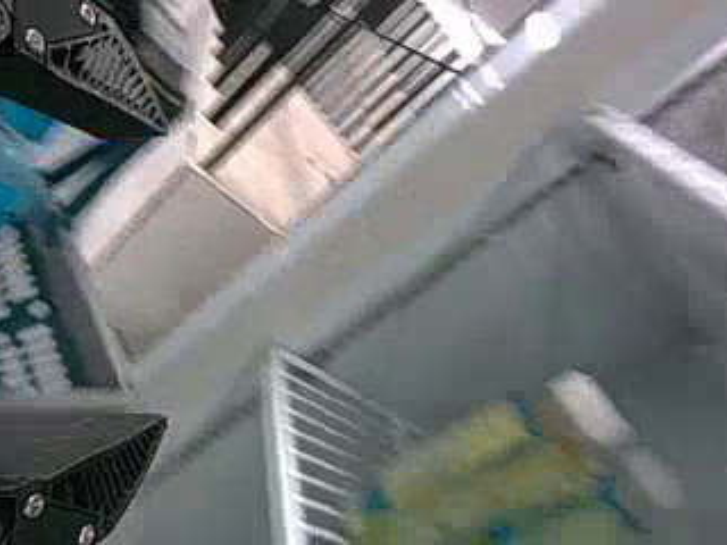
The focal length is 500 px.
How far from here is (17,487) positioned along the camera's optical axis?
102mm

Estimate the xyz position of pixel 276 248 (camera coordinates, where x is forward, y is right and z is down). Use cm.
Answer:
(36.5, -6.6, -1.8)

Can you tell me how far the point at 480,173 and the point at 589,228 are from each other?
116 mm

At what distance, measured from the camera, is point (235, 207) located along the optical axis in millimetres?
1156

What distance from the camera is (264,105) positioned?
121.1cm

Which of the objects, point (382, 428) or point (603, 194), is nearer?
point (603, 194)

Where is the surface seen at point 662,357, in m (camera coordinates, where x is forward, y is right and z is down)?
(0.532, 0.314, 0.090)

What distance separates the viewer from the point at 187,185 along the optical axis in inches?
43.03

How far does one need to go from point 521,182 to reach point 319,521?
0.264 metres

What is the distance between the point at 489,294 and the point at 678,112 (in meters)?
0.183

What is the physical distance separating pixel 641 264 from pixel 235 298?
34.6 centimetres

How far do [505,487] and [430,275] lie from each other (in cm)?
16.3

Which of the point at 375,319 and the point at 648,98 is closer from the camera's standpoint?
the point at 648,98

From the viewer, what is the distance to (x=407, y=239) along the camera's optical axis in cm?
36.2

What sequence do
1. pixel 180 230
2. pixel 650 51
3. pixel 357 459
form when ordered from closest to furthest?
pixel 650 51, pixel 357 459, pixel 180 230

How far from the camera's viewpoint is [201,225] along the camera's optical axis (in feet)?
3.811

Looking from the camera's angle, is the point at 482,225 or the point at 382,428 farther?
the point at 382,428

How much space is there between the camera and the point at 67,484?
11.5 cm

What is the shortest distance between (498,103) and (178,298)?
113.6 centimetres

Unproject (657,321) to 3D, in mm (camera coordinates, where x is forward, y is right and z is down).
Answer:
(494, 288, 48)

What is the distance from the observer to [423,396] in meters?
0.490

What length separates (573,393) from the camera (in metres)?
0.280

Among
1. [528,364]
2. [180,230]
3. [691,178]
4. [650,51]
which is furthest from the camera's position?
[180,230]
